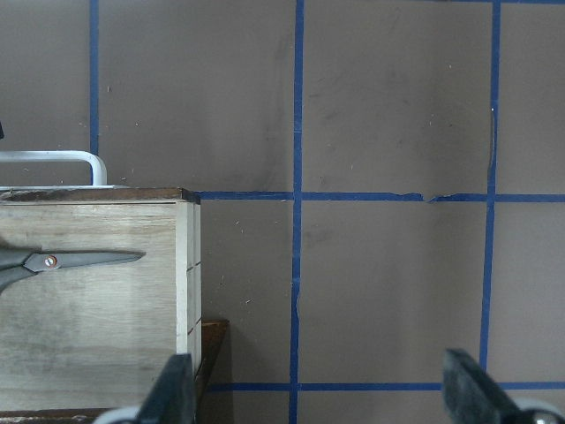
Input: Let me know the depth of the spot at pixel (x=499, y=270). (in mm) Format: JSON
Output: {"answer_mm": 509}
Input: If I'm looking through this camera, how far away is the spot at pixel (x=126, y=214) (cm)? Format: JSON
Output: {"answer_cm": 37.2}
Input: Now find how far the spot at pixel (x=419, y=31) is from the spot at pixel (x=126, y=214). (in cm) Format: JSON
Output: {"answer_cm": 39.2}
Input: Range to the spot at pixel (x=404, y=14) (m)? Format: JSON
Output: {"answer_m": 0.487}
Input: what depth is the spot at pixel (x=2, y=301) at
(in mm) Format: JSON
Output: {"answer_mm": 375}
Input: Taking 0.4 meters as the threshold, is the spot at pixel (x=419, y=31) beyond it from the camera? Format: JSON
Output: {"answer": true}
